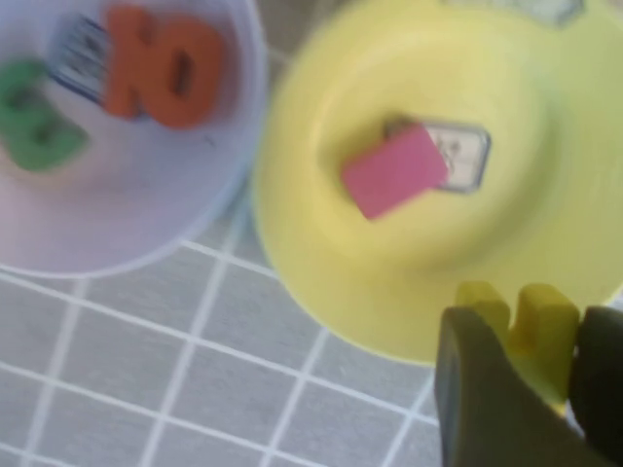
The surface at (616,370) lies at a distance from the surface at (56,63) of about 19.3 cm.
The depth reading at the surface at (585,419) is 11.4 cm.
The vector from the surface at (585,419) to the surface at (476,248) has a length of 11.1 cm.
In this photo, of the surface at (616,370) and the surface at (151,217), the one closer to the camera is the surface at (616,370).
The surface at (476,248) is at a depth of 22.0 cm.
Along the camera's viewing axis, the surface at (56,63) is 20.6 cm out.
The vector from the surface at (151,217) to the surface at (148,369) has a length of 7.7 cm.
